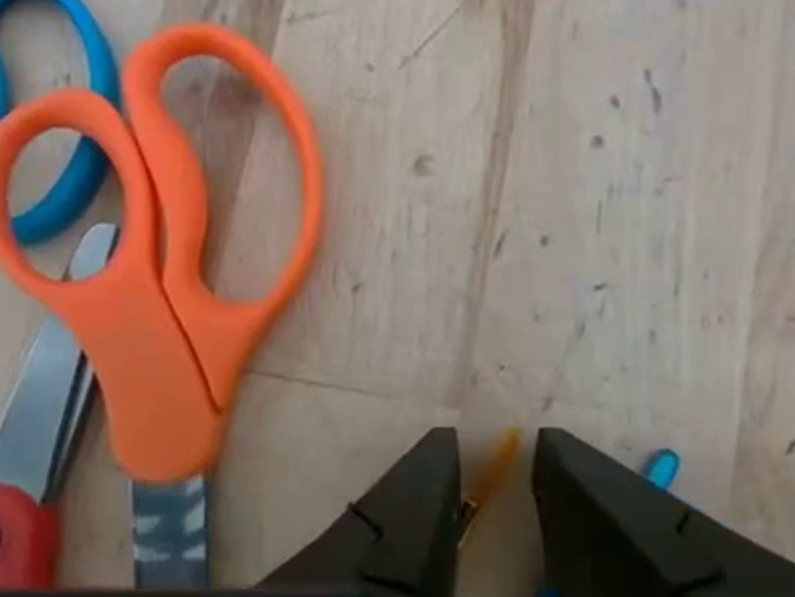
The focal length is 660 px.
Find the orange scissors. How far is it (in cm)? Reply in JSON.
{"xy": [166, 336], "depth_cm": 9.8}
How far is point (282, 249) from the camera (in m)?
0.108
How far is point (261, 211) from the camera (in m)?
0.109
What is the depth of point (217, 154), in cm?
11.0
